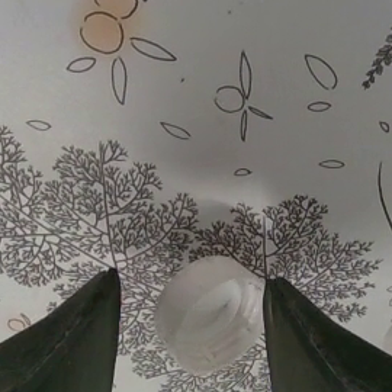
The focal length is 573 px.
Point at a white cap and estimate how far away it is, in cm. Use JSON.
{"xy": [209, 311], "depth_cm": 14.0}
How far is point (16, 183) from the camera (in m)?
0.148
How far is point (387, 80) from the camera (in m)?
0.124
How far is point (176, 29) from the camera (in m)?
0.122
